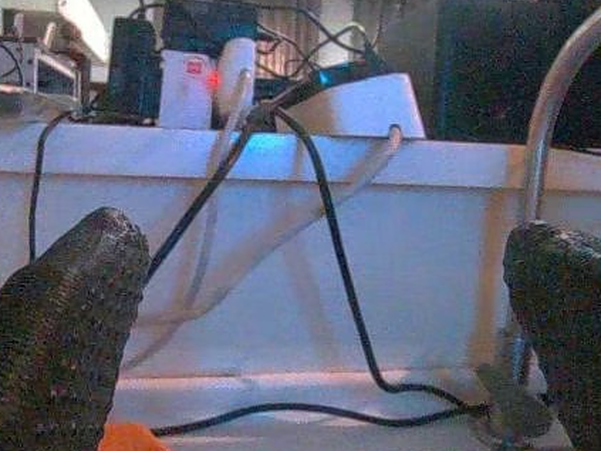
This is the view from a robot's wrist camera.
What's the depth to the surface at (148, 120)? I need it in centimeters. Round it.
45
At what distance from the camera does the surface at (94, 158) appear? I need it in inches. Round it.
16
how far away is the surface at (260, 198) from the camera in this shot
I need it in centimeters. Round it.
44
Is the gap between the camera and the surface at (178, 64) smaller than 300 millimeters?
No
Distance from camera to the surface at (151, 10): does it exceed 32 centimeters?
Yes
